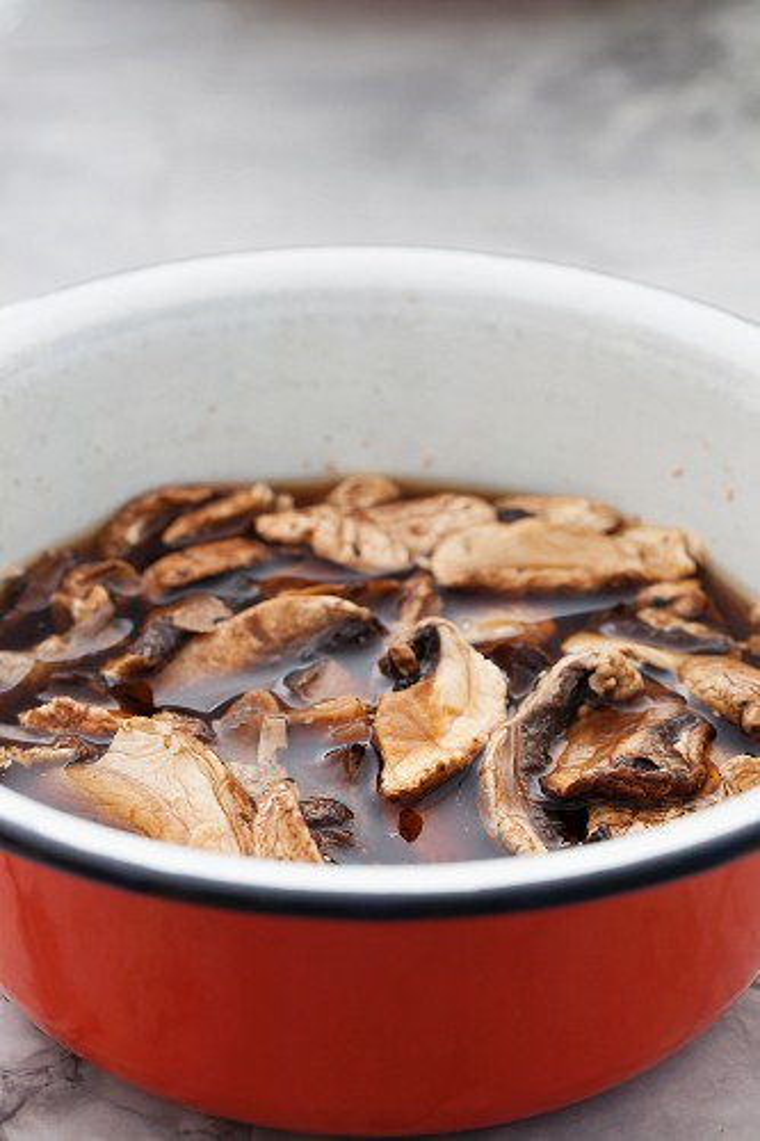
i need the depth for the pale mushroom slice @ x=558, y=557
I'd estimate 49.8 centimetres.
